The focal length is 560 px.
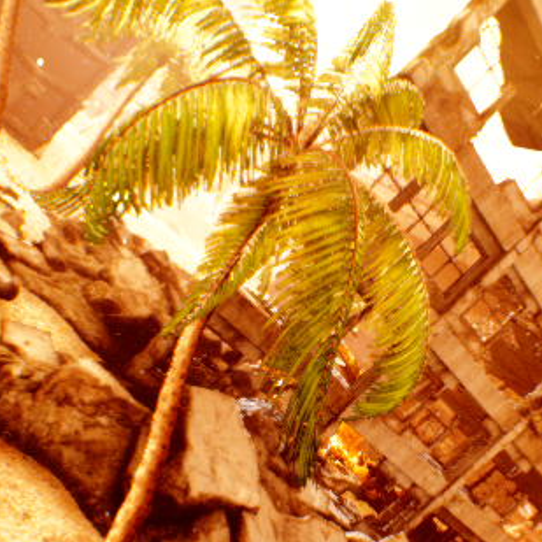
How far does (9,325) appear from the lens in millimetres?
12586

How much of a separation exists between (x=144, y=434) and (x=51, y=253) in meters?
7.64

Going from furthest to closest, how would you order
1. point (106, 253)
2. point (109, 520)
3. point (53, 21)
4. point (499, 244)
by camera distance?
point (53, 21) > point (106, 253) > point (499, 244) > point (109, 520)

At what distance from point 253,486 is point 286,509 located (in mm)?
2583

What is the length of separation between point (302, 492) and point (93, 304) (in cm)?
782

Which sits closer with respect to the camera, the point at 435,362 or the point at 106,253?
the point at 435,362

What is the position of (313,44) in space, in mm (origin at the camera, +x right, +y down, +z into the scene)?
(591, -2703, 7634)

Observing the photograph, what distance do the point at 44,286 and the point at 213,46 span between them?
31.7ft

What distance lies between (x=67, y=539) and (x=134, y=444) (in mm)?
2468

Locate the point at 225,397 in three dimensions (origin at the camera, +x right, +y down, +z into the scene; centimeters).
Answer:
(-100, 292, 1263)

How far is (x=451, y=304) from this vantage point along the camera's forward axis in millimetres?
14042

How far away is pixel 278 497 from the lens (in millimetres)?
13355

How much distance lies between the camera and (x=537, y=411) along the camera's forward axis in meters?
15.9

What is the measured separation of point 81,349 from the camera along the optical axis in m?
14.8

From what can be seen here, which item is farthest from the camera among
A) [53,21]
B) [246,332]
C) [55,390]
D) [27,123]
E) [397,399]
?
[27,123]

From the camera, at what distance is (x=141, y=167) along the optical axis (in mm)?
5422

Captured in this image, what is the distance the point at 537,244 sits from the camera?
1425 centimetres

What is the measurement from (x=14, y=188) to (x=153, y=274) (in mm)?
5218

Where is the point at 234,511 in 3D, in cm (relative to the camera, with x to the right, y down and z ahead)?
(-74, 482, 1070)

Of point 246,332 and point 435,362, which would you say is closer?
point 246,332

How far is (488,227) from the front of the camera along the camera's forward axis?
13.6 m

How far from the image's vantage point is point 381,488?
21.6m

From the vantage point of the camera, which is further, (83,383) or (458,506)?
(458,506)
